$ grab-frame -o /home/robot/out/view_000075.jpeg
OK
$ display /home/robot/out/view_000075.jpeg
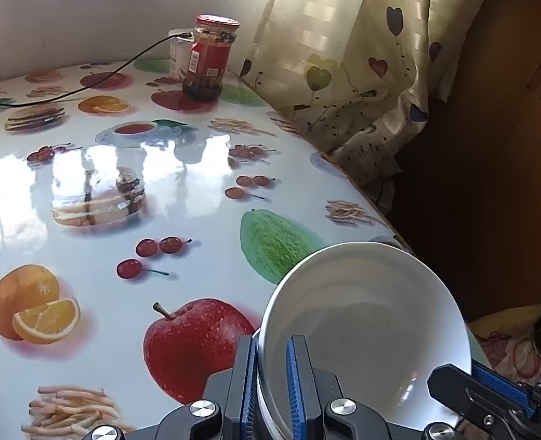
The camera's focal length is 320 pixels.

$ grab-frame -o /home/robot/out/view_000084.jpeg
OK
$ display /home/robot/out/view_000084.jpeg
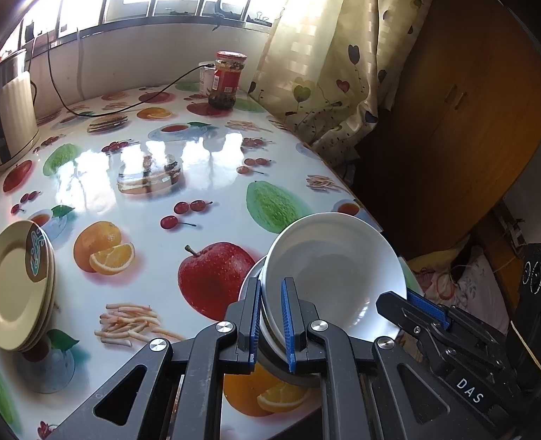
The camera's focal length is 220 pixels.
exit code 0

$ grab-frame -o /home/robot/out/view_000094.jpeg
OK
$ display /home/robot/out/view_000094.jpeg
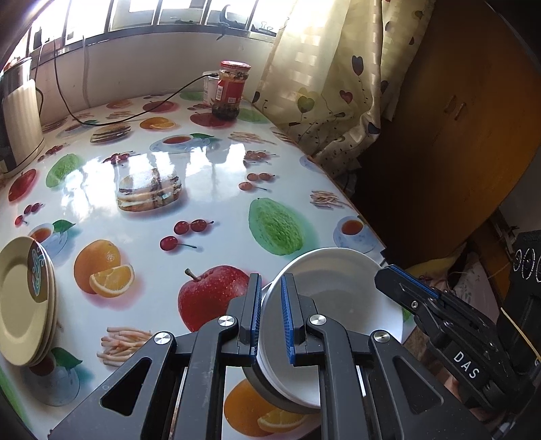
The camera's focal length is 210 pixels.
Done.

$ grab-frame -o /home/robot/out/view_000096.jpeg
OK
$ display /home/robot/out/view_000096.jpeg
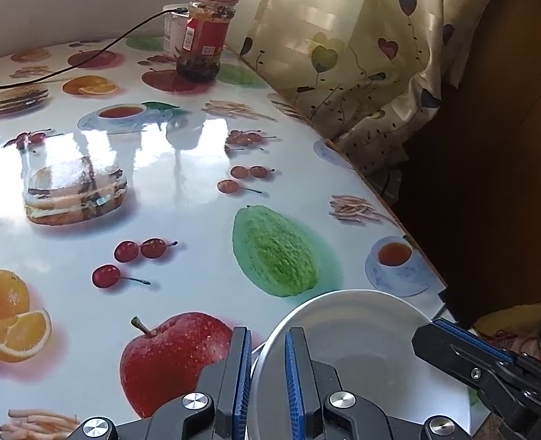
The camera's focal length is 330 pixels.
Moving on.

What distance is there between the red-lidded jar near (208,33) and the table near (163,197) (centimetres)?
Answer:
26.6
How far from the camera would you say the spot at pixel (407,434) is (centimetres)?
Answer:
6.3
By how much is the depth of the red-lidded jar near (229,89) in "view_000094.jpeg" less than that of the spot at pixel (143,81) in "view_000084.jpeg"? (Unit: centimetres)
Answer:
8.1
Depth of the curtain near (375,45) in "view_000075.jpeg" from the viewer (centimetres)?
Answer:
61.9
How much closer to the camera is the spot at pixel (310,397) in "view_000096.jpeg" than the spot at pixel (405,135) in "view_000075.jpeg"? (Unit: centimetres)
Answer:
54.9
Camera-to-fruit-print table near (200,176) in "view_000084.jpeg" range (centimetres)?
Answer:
28.6
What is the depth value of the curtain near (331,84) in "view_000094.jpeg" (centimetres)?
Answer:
52.2
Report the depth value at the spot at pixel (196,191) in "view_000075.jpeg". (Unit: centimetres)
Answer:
31.9
